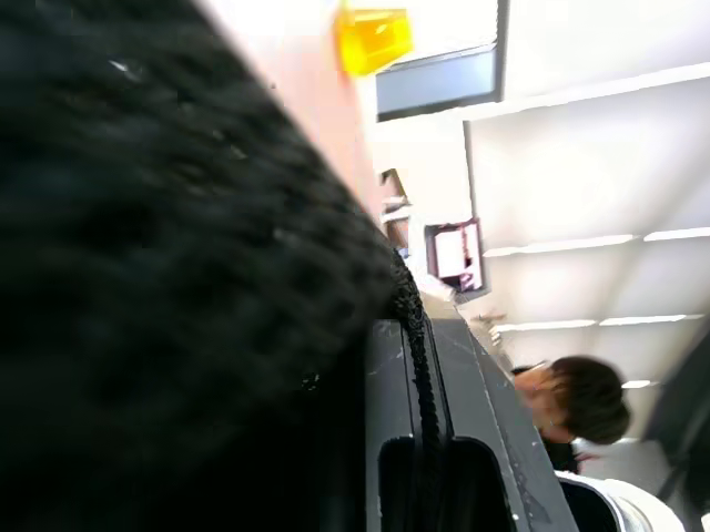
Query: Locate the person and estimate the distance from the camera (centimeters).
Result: (577, 400), 93.8 cm
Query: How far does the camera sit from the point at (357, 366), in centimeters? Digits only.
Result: 6.8
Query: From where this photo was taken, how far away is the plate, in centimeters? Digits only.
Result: not visible
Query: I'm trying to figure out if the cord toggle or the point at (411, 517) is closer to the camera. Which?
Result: cord toggle not found
